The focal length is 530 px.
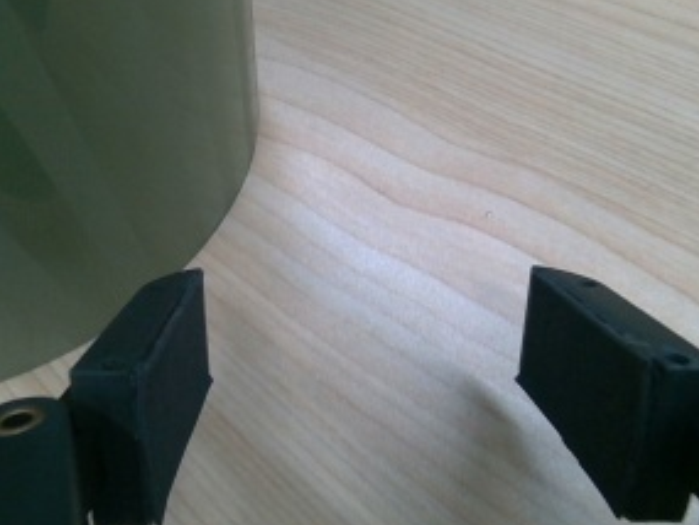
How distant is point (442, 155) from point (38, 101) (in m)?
0.105

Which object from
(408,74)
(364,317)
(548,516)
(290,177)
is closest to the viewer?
(548,516)

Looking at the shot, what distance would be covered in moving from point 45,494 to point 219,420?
0.210 feet

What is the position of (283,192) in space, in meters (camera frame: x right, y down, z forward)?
(-0.018, -0.019, 0.145)

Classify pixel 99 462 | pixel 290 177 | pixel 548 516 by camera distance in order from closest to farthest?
pixel 99 462 → pixel 548 516 → pixel 290 177

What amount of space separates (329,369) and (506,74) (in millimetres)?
110

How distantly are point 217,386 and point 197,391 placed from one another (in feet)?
0.101

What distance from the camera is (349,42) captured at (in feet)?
0.584

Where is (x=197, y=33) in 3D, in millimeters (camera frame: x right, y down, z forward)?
(-28, -42, 96)

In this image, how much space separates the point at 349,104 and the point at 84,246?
9.2cm

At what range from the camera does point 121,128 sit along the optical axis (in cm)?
9.0

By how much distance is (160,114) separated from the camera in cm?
9.6

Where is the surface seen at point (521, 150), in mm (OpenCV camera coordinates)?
(48, -31, 153)

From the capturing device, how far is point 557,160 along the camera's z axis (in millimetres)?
150

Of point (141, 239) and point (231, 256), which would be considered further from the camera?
point (231, 256)

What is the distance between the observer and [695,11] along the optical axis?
0.185 meters

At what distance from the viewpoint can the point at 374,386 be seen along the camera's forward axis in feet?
0.383

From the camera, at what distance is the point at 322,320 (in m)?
0.125

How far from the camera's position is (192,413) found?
0.272ft

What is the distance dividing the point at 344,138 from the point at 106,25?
86 mm

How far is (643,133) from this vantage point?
15.6 cm

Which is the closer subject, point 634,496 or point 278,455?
point 634,496
